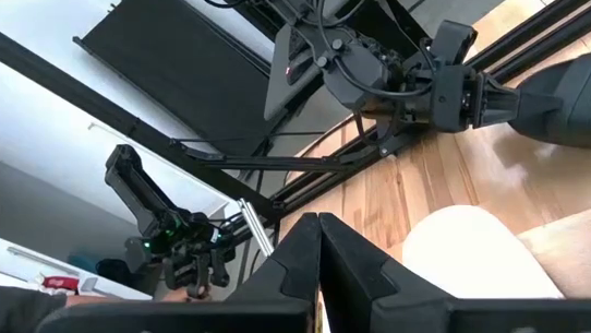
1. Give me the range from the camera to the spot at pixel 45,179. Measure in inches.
About 134.6 in
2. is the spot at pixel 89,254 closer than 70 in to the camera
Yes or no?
No
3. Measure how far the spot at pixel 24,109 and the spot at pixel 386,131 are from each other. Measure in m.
About 3.330 m
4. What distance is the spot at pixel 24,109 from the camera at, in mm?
About 2868 mm
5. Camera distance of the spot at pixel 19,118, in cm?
About 293.0 cm
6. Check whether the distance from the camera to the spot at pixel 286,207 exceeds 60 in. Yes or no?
No
